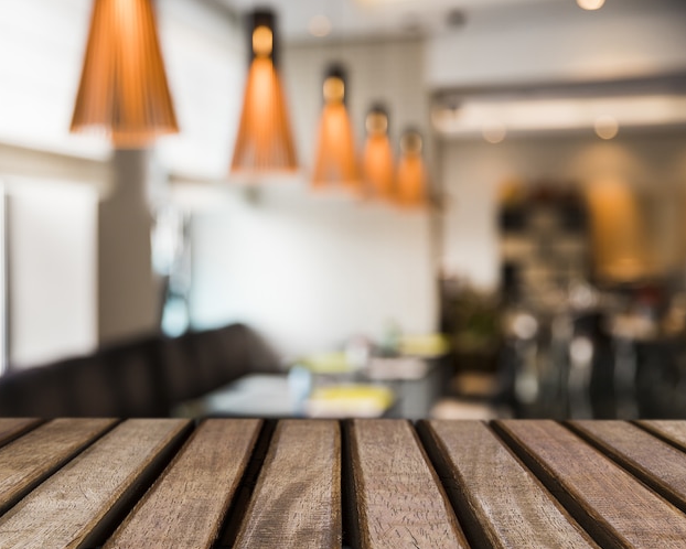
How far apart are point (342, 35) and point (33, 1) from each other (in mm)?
3072

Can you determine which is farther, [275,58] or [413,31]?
[413,31]

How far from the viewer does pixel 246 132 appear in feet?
8.66

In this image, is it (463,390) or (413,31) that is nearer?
(413,31)

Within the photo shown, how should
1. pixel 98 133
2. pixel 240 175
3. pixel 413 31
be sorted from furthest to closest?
pixel 413 31
pixel 240 175
pixel 98 133

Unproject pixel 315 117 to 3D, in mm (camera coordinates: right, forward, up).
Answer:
(-223, 6583, 1298)

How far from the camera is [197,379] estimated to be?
16.8 ft

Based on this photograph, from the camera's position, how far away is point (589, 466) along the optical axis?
1.16 m

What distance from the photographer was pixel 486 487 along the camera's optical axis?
1050mm

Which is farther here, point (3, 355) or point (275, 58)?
point (3, 355)

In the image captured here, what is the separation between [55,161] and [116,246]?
792 millimetres

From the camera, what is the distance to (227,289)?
21.8ft

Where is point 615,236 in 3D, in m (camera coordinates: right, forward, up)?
(3.93, 11.49, 0.55)

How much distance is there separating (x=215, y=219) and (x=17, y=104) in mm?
3096

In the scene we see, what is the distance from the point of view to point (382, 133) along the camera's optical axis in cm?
474

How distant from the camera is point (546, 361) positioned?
996cm

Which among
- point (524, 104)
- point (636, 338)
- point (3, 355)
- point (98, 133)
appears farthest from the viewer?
point (524, 104)

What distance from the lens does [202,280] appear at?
6.67 meters

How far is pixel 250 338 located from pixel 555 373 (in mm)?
4279

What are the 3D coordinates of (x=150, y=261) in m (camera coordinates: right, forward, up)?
(-1.17, 4.86, 0.08)

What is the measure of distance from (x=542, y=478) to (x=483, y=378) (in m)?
6.89

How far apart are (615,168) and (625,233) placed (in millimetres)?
944

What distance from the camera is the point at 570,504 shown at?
3.33 feet
